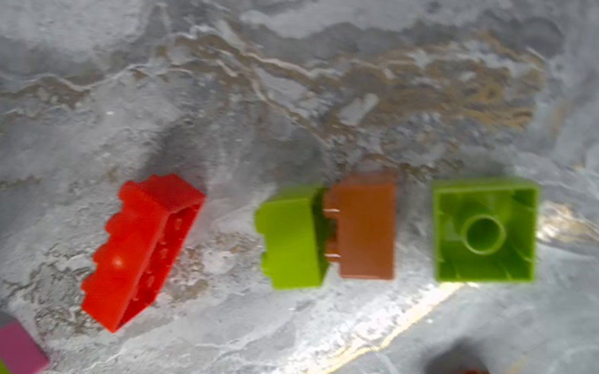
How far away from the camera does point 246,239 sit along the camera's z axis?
0.173m

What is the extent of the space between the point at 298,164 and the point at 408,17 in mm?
67

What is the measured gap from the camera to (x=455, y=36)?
0.460 feet

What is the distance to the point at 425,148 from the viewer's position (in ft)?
0.486

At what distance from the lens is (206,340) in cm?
18.8

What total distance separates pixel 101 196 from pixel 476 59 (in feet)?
0.589

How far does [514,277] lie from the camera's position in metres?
0.125

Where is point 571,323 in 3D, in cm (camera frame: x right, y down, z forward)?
(10.9, 5.2, 14.4)

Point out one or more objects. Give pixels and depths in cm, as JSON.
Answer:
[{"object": "pink brick", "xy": [18, 350], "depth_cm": 20.4}, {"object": "red long brick", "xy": [142, 248], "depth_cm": 14.4}, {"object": "upturned lime brick", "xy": [484, 229], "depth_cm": 12.8}, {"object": "marbled worktop", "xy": [360, 42], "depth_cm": 14.9}]

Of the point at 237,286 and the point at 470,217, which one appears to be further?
the point at 237,286

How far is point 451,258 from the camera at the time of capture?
5.25 inches

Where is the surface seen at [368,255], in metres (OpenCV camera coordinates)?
(0.024, 0.023, 0.128)

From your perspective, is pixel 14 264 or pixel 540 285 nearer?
pixel 540 285

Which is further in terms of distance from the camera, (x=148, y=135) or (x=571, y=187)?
(x=148, y=135)

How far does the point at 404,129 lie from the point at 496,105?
34mm

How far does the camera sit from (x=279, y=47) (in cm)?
15.7

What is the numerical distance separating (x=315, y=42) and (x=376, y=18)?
0.024m

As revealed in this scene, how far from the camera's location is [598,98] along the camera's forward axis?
13.2 cm
